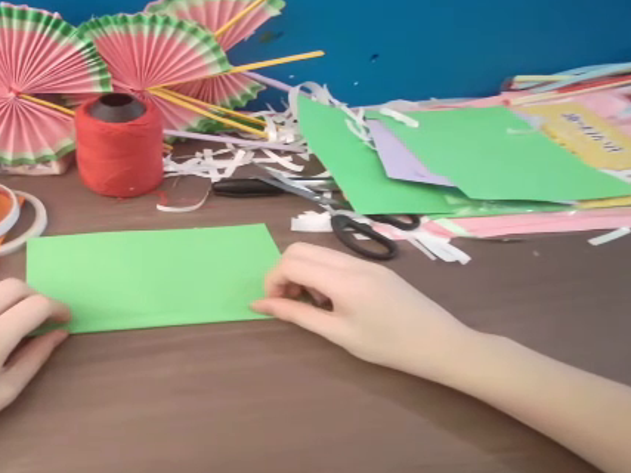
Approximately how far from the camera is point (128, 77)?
33.2 centimetres

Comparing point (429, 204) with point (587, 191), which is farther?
point (587, 191)

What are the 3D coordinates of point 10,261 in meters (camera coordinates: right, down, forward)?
(-0.197, 0.025, 0.274)

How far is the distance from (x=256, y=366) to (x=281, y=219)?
15.1 centimetres

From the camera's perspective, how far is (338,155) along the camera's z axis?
420 mm

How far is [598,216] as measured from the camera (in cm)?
45.2

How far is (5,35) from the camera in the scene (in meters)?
0.263

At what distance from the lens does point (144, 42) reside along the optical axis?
31.2 cm

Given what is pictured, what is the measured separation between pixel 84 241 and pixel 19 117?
5.45 inches

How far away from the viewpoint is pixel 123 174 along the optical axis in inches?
12.89

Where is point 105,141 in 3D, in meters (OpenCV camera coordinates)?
(-0.138, -0.086, 0.295)

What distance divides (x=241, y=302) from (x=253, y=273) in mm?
29

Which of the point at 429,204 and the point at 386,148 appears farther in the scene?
the point at 386,148

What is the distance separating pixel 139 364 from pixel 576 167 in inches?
16.46

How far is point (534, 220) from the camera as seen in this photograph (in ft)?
1.417

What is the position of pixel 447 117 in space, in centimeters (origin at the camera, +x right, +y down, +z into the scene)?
(12.2, -15.7, 52.2)

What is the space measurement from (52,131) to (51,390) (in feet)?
0.816

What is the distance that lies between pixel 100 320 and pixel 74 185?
0.539 ft

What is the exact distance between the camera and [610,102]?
0.584m

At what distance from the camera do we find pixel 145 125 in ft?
0.998
